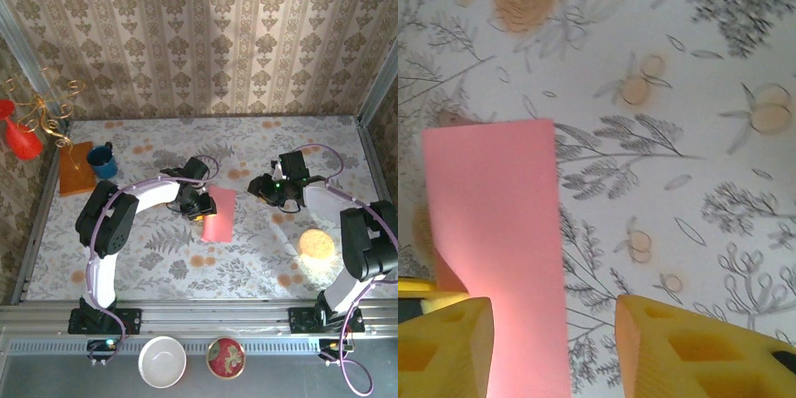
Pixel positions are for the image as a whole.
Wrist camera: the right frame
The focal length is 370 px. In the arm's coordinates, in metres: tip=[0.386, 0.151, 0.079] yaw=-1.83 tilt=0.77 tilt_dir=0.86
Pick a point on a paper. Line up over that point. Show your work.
Paper: at (495, 220)
Going straight down, the gripper lands at: (666, 245)
Offset right in the image ~ -0.099 m
Offset up in the image ~ -0.006 m (measured parallel to the ground, though from here the point appears above the landing spot)
Image right, in the arm's axes = (cos(yaw), sin(yaw)) = (cos(-1.83), sin(-1.83)) = (-0.256, -0.967)
Image up, in the arm's axes = (-sin(yaw), cos(yaw)) = (0.967, -0.256)
Move = offset right * image right + offset up * image up = -0.099 * (-0.256, -0.967) + (-0.006) * (0.967, -0.256) = (0.020, 0.097) m
New position = tip + move = (0.386, 0.151) + (0.020, 0.097) = (0.406, 0.248) m
Length of the move = sqrt(0.020**2 + 0.097**2) = 0.099 m
Lined up before the move (within 0.02 m)? 0.099 >= 0.02, so no
